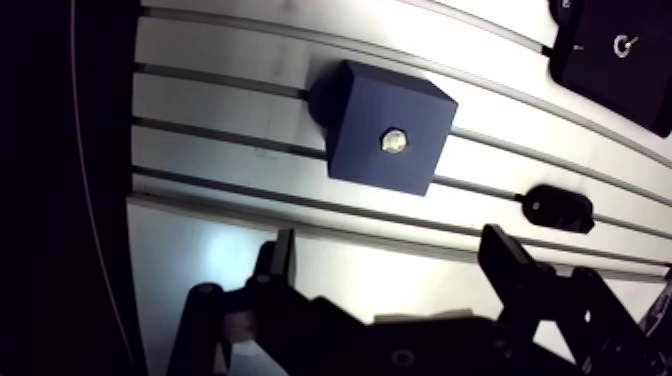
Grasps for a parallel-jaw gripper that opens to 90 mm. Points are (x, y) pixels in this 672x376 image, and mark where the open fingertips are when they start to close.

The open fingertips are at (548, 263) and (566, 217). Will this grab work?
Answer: No

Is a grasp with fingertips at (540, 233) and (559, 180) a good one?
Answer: Yes

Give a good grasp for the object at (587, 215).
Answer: [[558, 234], [571, 178]]

